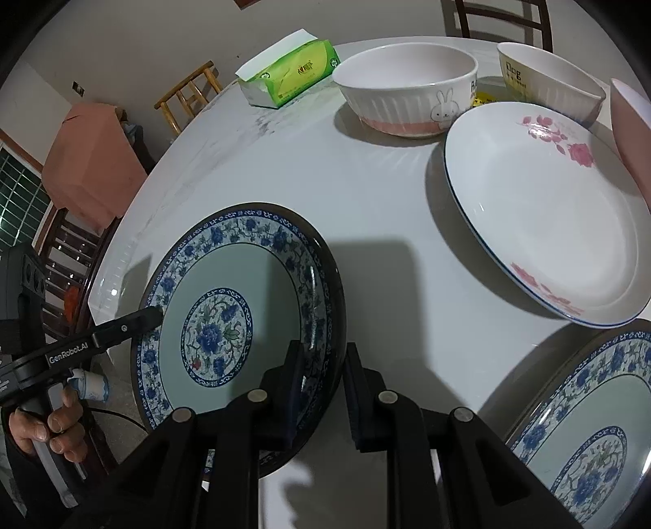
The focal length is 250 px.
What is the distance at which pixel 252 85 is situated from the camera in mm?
261

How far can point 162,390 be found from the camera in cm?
15.9

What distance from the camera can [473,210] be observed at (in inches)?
4.31

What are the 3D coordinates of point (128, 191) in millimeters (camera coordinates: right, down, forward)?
(-1577, -735, 1499)

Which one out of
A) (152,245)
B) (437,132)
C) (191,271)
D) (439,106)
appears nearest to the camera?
(439,106)

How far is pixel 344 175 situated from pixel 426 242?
86 millimetres

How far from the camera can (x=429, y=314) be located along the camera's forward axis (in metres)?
0.121

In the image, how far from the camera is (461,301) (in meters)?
0.116

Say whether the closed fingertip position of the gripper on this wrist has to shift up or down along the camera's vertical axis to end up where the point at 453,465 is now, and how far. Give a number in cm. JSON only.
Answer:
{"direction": "down", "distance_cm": 1.8}

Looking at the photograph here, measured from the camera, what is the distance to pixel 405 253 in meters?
0.139

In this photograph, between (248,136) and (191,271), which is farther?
(248,136)

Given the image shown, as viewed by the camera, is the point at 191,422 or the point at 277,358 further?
the point at 277,358

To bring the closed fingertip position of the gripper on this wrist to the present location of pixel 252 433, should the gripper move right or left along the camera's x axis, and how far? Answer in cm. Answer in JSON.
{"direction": "left", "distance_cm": 2.1}

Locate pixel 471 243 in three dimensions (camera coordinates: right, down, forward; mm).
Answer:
(86, -22, 124)

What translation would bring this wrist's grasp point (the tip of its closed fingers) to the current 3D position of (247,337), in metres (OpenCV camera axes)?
(-0.048, -0.001, 0.022)

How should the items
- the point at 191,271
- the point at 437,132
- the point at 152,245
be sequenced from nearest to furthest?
the point at 437,132 → the point at 191,271 → the point at 152,245

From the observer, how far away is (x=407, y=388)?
0.111 metres

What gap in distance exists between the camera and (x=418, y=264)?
133 millimetres

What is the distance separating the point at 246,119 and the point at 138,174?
1935 mm

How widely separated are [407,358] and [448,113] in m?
0.156

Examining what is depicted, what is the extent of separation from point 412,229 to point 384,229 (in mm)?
18

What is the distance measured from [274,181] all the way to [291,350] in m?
0.164

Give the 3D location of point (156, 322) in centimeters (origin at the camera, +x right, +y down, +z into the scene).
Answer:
(-14.2, 3.5, 18.0)

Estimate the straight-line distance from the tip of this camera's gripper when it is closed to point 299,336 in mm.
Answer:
15

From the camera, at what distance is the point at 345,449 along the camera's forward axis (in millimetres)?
108

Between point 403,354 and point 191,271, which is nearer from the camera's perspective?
point 403,354

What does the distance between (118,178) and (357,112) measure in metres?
2.156
